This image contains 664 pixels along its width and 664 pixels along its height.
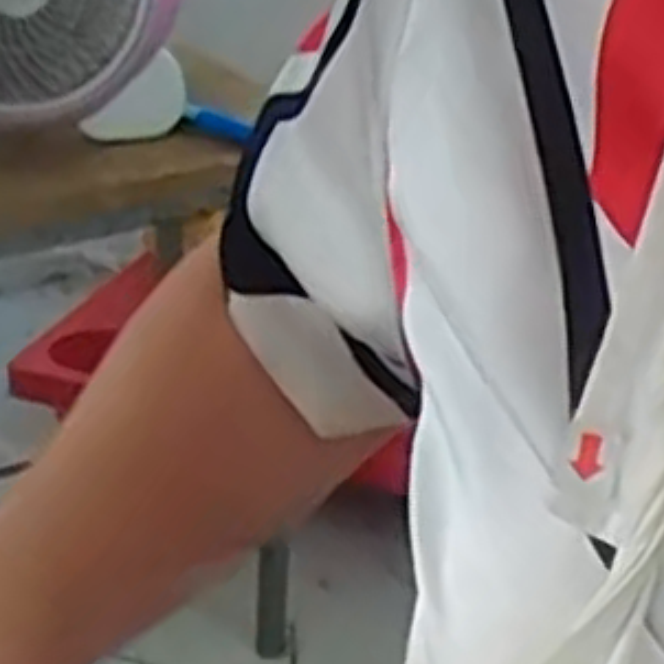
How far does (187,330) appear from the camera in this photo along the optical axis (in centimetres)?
42.2

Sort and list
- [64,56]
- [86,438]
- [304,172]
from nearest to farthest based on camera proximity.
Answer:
[304,172] < [86,438] < [64,56]

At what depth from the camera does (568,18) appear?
0.228 m

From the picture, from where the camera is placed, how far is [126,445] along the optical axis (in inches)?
15.61

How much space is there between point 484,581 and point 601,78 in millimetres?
93

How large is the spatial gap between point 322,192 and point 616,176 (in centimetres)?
12.6

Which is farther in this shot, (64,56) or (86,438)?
(64,56)

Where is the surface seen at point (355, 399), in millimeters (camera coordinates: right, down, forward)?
(7, 21, 413)

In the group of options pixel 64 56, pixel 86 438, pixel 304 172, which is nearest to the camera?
pixel 304 172

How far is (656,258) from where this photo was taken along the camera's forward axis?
8.22 inches

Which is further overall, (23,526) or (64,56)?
(64,56)

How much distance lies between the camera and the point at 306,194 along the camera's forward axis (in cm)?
35.2

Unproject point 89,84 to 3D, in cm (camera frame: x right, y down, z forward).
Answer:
(-18.1, -18.4, 98.5)

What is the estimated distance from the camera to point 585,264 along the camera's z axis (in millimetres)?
235

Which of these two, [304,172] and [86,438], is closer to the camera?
[304,172]

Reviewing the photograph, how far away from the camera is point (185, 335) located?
16.59 inches

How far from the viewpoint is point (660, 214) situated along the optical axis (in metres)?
0.207

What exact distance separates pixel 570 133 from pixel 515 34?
21 millimetres

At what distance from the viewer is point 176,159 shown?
3.240 feet

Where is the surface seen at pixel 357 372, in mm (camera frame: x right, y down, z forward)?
(8, 12, 407)

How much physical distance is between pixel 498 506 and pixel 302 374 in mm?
164

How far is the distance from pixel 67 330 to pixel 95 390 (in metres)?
1.160

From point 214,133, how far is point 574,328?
82.1 centimetres
